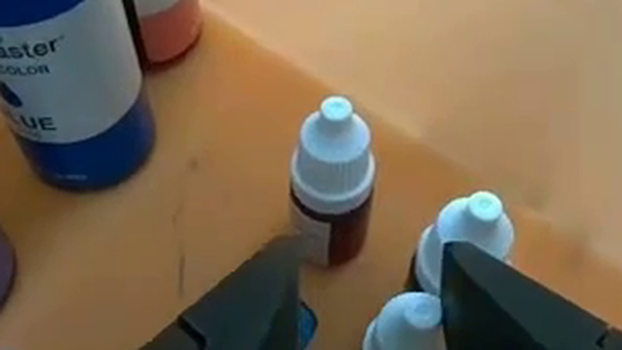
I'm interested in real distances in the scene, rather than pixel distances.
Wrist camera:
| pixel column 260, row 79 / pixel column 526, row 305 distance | 130 millimetres |
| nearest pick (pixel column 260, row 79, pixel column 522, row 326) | pixel column 522, row 326 |
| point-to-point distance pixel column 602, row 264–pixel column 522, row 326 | 102 millimetres |
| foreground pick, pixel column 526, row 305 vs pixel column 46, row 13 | pixel column 526, row 305 |
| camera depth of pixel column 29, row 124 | 149 millimetres |
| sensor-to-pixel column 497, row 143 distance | 187 millimetres |
